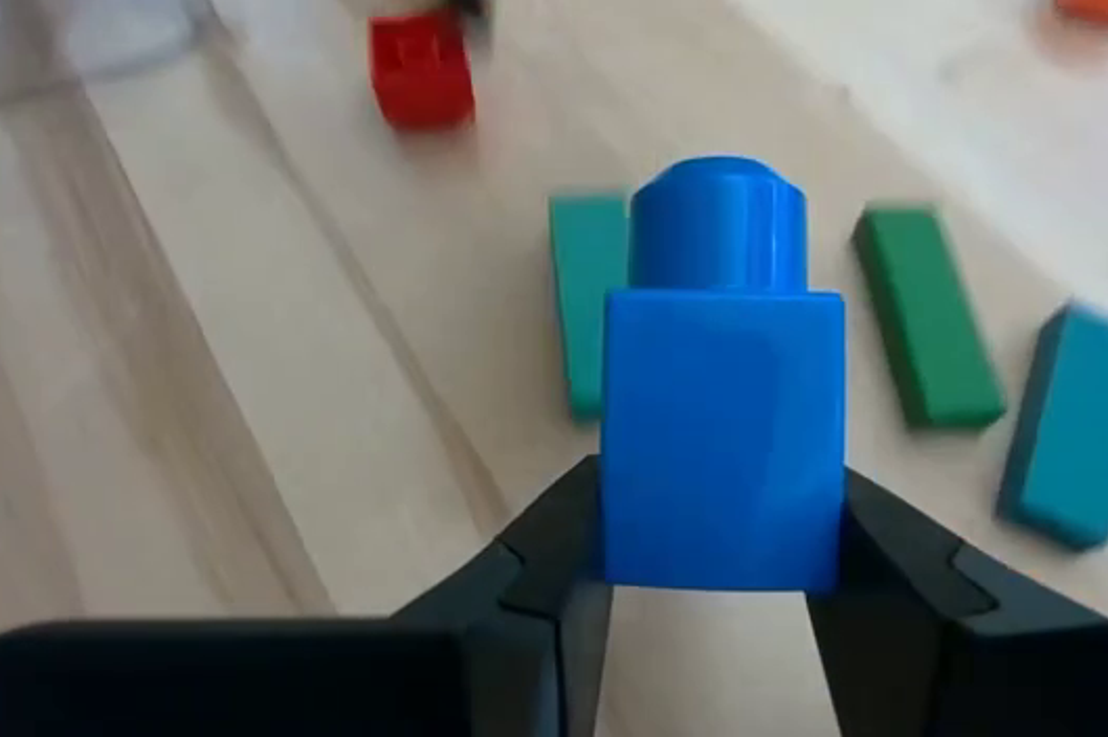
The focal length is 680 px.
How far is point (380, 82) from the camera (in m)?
0.22
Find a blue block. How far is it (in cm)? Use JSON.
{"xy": [1069, 444], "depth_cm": 18.1}
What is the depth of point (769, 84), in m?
0.26
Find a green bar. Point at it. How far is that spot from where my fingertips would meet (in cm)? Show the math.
Where the fingertips would meet: pixel (709, 480), depth ~ 10.9 cm
Green bar: pixel (943, 373), depth ~ 18.9 cm
Forward = object depth - fingertip depth = 18.9 - 10.9 = 8.0 cm
Right of the fingertips ~ 7.3 cm
Down from the fingertips ~ -1.6 cm
Straight-line distance = sqrt(forward**2 + right**2 + down**2) = sqrt(8.0**2 + 7.3**2 + (-1.6)**2) = 10.9 cm
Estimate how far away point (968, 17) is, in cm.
29.4
